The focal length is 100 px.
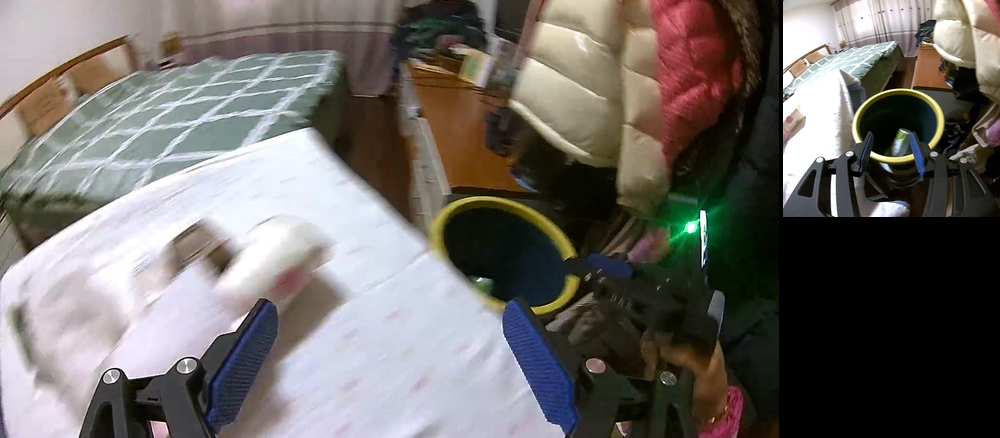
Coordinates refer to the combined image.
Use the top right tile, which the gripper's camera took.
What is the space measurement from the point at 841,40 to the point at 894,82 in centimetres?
265.3

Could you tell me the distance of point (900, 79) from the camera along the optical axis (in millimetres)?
1834

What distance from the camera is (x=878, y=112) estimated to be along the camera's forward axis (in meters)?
0.339

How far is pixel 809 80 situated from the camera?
1.174m

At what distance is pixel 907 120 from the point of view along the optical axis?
37.1cm

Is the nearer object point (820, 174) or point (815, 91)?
point (820, 174)

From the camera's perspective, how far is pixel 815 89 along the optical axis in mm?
344

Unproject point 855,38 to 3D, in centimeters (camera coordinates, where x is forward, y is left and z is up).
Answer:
(248.5, 109.8, 216.9)

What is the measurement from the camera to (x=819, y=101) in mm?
280

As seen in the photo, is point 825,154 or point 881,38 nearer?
point 825,154

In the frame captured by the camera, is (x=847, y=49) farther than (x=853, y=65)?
Yes

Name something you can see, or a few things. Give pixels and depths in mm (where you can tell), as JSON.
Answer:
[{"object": "green-and-white can", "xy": [901, 142]}, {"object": "white-clothed table", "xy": [813, 133], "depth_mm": 186}, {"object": "pink-printed wrapper", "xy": [783, 132]}, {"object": "floor", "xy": [917, 192], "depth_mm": 594}]

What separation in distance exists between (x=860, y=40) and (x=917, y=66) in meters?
2.728

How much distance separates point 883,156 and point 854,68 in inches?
35.18

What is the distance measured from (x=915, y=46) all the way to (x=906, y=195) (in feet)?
9.651

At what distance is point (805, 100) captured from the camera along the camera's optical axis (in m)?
0.312

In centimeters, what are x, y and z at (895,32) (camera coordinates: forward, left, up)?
(219.9, -10.1, 201.8)

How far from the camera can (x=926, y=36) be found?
1483 millimetres
